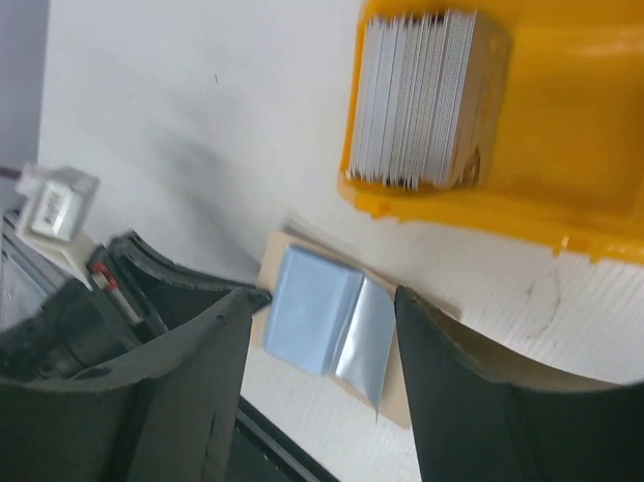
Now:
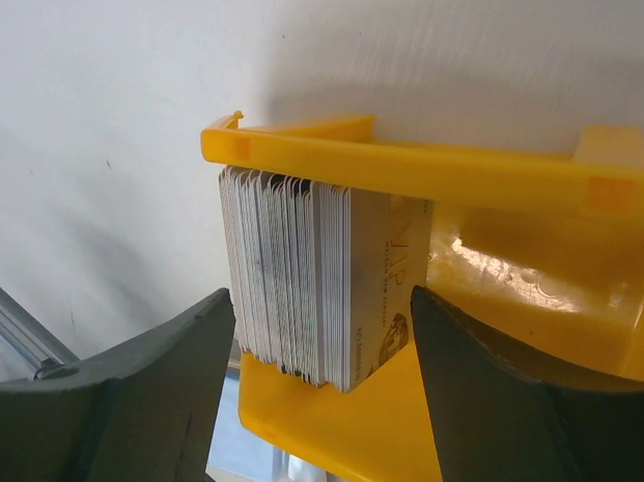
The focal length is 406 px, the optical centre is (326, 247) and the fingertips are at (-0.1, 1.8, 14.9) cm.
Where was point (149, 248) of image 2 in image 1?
[238, 153]
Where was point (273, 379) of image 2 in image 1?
[377, 189]
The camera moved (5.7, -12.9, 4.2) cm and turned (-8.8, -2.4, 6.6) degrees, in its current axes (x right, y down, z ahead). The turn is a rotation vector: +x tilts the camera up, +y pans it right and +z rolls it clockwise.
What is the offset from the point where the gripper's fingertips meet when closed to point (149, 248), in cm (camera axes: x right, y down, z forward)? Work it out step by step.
Same point in image 1: (238, 153)
Lens distortion: small
Without the rotation = (238, 153) rotated by (8.8, 2.4, -6.6) degrees = (238, 96)
Disparity in y = 96 - 248 = -152 px
Pixels from centre = 96 - 247 = -151 px
Depth = (focal length * move down - pixels from centre * move ahead) / disparity = (406 * (-12.9) - (-151) * 4.2) / (-152) = (-5237.4 - (-634.2)) / (-152) = -4603.2 / (-152) = 30.3 cm
Right of the camera = (x - centre x) * depth / focal length = (149 - 326) * 30.3 / 406 = -13.2 cm
Down from the camera = (y - centre y) * depth / focal length = (248 - 247) * 30.3 / 406 = 0.1 cm
Offset = (right, down, depth) - fingertips = (-13.2, 0.1, 30.3) - (-0.1, 1.8, 14.9) = (-13.1, -1.7, 15.4) cm
Between the fingers? no
